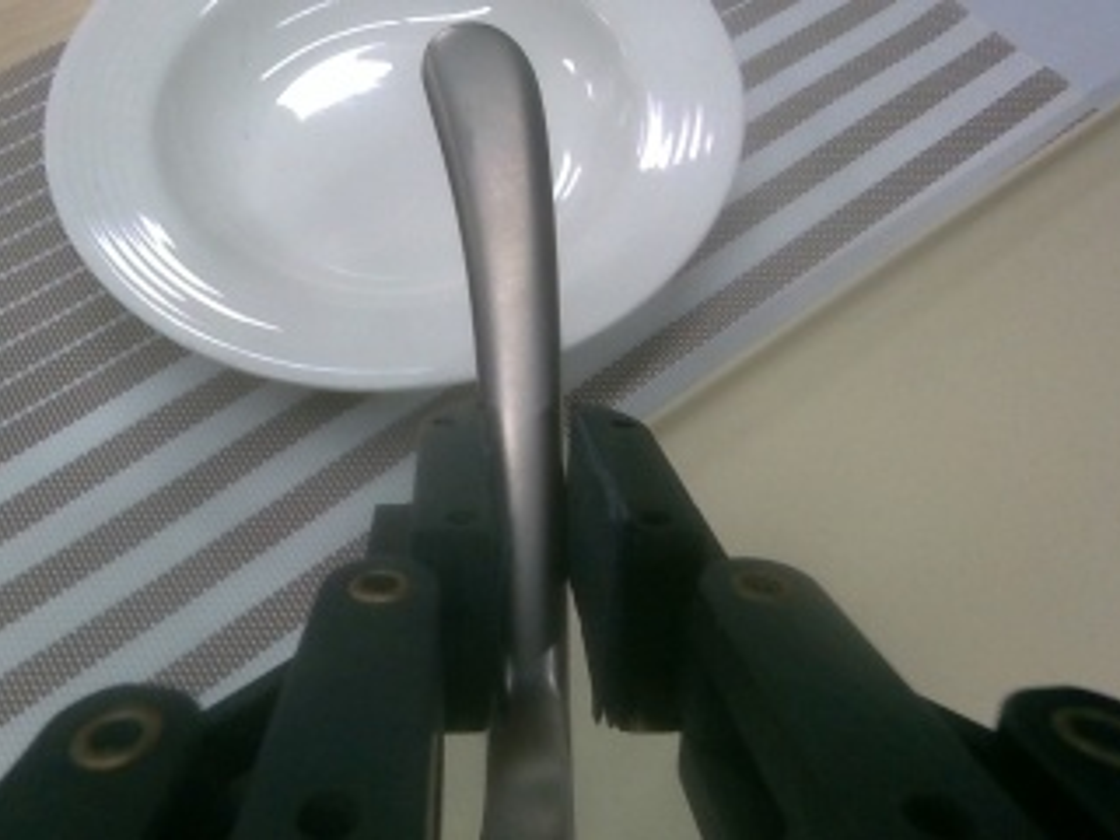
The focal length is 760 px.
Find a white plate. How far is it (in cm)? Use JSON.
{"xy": [239, 211], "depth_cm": 24.3}
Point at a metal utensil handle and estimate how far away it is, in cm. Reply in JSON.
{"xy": [509, 264], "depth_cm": 9.8}
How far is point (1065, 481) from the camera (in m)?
0.21
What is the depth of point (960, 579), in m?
0.20
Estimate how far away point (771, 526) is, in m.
0.21
